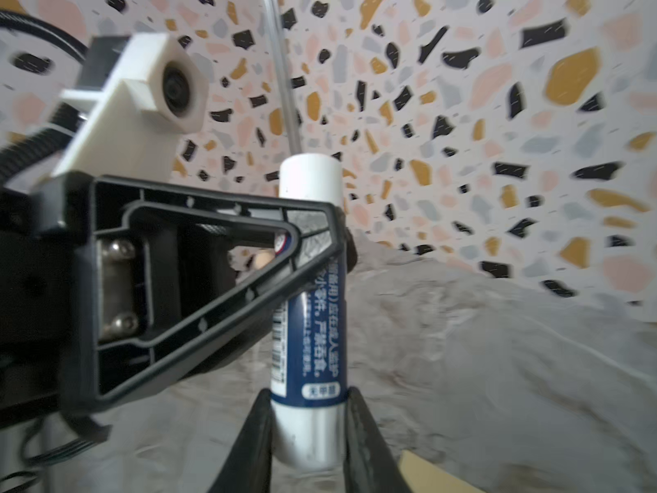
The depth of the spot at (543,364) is 41.9 cm.
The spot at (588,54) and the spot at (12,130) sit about 86.1 cm from each other.
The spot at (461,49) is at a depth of 48.3 cm.
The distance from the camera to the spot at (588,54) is 40.0 cm.
